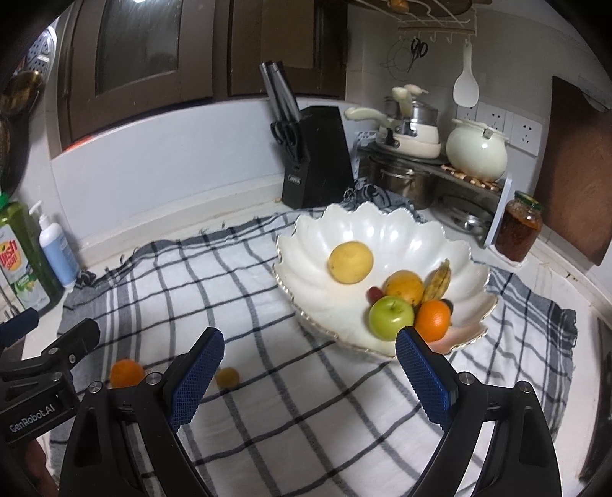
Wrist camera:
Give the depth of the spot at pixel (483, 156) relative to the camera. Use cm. 36.5 cm
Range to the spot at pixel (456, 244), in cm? 31.6 cm
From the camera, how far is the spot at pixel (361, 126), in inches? 21.3 in
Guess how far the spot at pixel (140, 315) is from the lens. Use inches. 10.5 in
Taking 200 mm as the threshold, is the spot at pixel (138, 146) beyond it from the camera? Yep
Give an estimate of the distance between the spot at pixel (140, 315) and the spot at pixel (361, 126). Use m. 0.636 m
